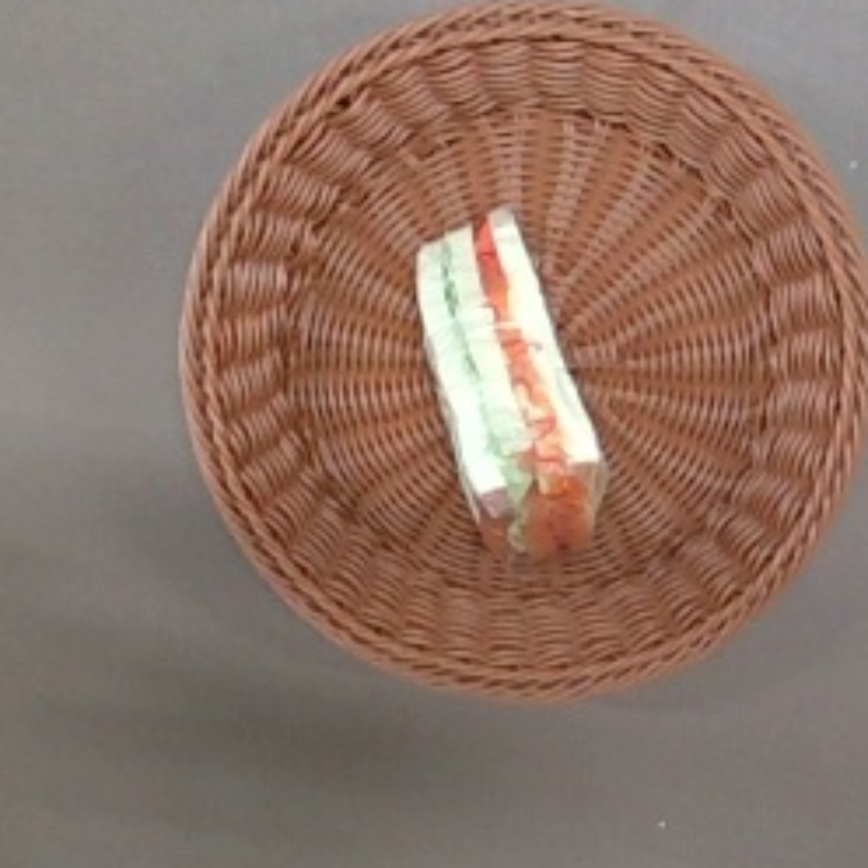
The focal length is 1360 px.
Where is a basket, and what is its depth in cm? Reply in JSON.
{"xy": [694, 243], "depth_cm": 60.6}
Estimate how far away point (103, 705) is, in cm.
67.7
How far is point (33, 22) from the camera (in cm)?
59.7
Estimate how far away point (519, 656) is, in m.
0.62
